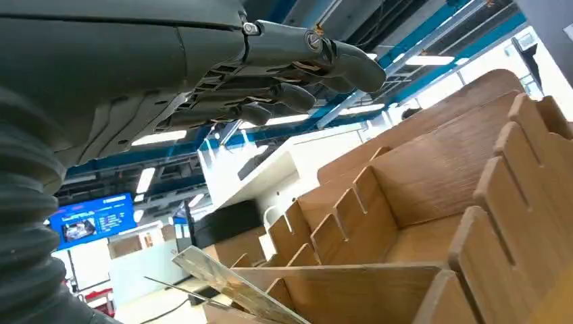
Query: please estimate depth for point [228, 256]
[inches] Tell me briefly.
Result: Point [228, 256] appears at a camera distance of 43.1 in.
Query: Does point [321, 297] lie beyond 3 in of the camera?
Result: Yes
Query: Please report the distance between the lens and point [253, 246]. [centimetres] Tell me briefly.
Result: From where the picture was taken, point [253, 246] is about 115.3 cm away.
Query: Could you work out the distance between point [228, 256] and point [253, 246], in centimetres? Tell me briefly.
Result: In the real scene, point [228, 256] and point [253, 246] are separated by 10.9 cm, point to point.
